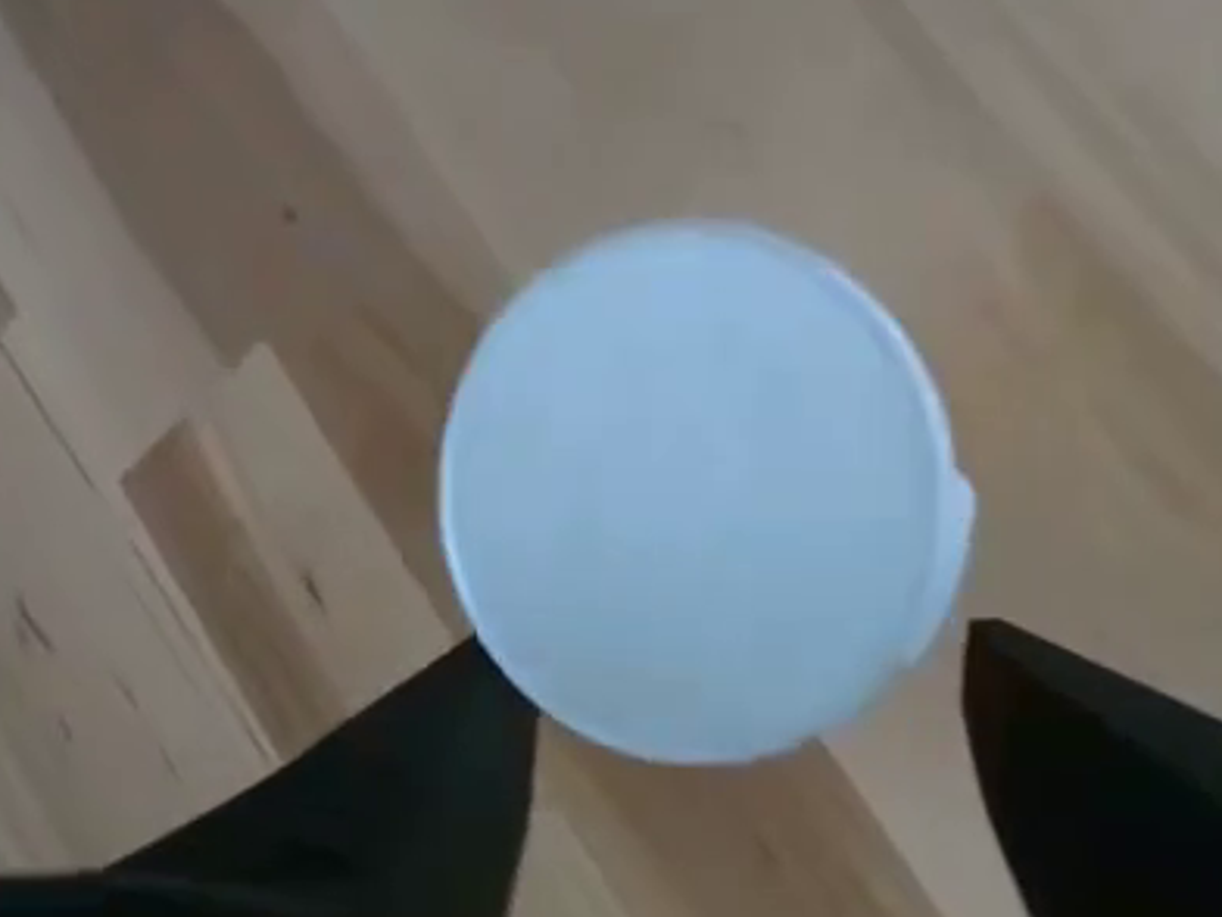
1. Compute the depth of the white cap in camera coordinates.
(1) 0.18 m
(2) 0.08 m
(3) 0.04 m
(4) 0.02 m
2
2. Could a parallel gripper set to 0.08 m close around the white cap?
(1) Yes
(2) No
1
